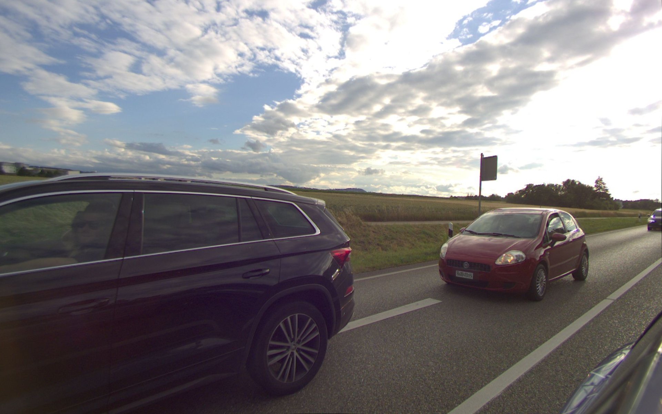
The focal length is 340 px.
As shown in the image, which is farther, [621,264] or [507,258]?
[621,264]

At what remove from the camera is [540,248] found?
557 cm

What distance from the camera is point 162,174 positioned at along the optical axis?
2.36m

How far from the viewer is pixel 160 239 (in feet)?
7.51

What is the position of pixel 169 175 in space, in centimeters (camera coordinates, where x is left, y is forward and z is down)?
(110, 240, -19)

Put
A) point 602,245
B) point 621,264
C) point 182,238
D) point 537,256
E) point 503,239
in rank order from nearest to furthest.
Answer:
point 182,238 < point 537,256 < point 503,239 < point 621,264 < point 602,245

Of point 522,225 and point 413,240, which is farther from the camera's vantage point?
point 413,240

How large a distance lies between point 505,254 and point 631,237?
16463mm

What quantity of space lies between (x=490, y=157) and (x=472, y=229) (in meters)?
9.44

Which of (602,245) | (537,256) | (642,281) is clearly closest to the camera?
(537,256)

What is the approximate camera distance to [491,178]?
14.6 m

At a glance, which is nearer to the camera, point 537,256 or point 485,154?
point 537,256

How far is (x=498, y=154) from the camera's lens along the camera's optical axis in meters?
14.3

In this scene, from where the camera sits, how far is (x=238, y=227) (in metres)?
2.57

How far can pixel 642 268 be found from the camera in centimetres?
827

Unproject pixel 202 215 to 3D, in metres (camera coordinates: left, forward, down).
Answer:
(0.91, 2.50, 0.09)

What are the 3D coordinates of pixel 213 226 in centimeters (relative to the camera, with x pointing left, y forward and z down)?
(82, 250, 16)

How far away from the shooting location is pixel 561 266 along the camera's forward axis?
6.07 metres

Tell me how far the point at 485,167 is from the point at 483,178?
1.67 feet

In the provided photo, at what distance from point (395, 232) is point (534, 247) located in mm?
9419

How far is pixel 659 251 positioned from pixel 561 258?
8.85 meters

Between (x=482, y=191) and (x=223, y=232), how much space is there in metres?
14.5

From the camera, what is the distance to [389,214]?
70.5 ft
